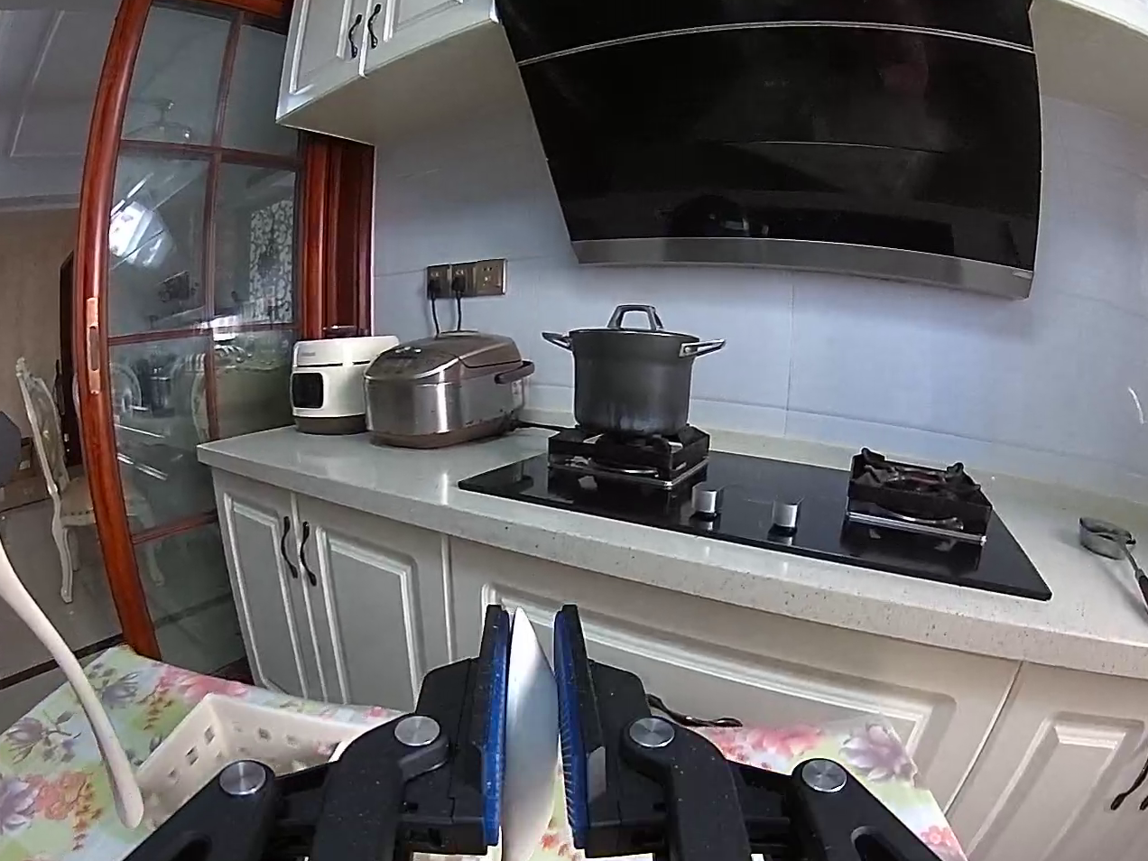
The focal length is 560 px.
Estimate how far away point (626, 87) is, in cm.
76.0
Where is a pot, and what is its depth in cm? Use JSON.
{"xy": [634, 373], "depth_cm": 79.3}
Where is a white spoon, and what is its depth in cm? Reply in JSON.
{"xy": [528, 792], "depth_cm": 10.0}
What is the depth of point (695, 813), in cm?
6.1
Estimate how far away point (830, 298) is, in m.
0.898
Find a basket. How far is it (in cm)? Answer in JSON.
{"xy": [222, 732], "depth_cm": 23.1}
